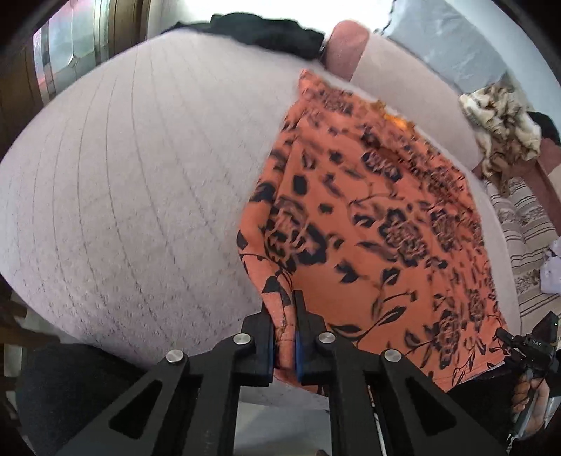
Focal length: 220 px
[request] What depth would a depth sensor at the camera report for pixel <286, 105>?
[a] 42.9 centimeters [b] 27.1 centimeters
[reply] b
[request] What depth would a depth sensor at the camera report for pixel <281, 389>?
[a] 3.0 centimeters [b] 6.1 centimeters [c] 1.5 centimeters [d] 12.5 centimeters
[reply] d
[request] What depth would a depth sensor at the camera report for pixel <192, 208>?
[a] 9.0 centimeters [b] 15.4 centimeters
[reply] b
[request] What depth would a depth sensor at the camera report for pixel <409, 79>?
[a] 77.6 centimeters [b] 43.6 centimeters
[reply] b
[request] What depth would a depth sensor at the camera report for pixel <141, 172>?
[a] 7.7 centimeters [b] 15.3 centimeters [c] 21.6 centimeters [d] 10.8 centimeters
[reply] b
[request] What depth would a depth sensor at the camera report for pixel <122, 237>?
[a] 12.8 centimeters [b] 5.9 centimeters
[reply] a
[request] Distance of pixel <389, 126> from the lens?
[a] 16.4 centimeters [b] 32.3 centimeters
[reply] b
